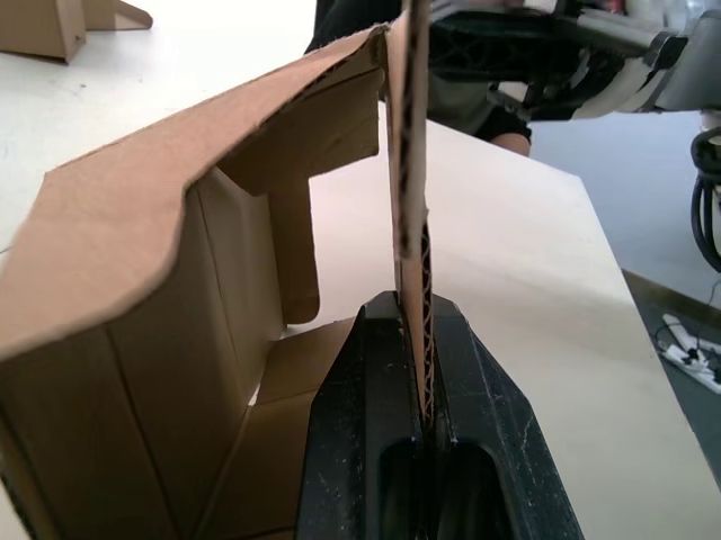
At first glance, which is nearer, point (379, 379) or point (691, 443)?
point (379, 379)

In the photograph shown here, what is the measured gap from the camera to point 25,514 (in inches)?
2.16

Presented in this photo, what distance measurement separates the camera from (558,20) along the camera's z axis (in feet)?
0.596

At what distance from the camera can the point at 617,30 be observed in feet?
0.554

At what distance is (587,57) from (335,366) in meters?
0.198

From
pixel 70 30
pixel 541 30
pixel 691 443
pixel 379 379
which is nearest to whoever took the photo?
pixel 379 379

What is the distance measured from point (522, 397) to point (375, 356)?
2.3 cm

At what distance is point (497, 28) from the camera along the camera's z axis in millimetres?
183

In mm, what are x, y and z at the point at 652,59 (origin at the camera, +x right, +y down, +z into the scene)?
(104, -74, 156)

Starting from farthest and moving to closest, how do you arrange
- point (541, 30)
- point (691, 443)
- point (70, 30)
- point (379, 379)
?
point (70, 30), point (691, 443), point (541, 30), point (379, 379)

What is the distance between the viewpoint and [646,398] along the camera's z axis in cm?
27.8

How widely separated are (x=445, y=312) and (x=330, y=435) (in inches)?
1.23

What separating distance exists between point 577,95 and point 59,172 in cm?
22.1

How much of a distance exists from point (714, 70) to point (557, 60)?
0.102 metres

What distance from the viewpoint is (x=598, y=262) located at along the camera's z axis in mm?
432

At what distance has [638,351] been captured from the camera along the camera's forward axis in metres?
0.319

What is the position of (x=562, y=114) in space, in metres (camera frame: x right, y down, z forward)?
(0.102, -0.077, 0.220)

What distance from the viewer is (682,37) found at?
152 millimetres

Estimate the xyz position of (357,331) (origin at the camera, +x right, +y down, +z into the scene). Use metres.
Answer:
(0.000, 0.011, 0.075)

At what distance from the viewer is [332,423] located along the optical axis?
0.060m

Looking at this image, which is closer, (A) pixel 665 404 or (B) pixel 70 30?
(A) pixel 665 404

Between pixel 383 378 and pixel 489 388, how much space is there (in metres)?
0.016
